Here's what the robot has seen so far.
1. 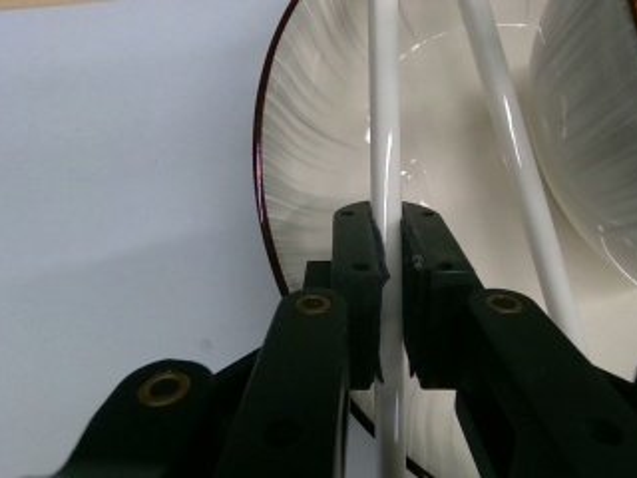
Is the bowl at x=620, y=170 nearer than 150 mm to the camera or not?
Yes

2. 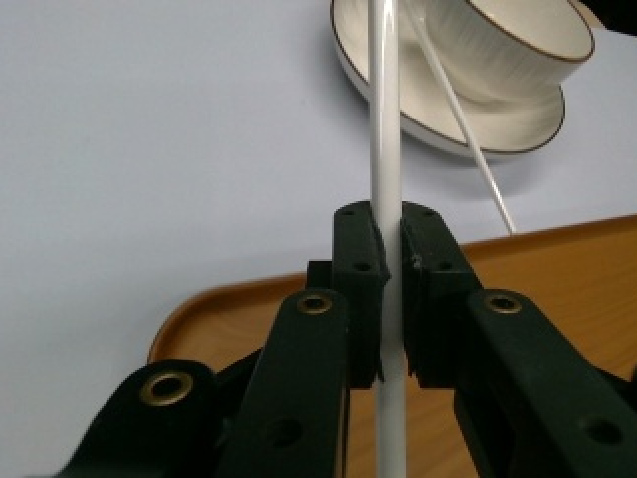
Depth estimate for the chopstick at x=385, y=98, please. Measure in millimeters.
102

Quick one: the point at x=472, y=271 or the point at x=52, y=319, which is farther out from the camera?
point at x=52, y=319

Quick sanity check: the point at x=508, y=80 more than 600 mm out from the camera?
No

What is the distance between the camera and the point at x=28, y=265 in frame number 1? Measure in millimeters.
113

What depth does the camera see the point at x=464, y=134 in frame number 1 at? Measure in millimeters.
130

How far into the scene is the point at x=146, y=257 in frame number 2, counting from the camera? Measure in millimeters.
192

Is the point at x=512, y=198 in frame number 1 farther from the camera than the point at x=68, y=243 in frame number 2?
No

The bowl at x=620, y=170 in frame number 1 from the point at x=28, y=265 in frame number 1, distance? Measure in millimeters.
134

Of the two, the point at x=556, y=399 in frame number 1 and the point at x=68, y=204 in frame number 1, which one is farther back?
point at x=68, y=204 in frame number 1

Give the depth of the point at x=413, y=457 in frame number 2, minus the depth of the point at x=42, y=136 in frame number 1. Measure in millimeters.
56

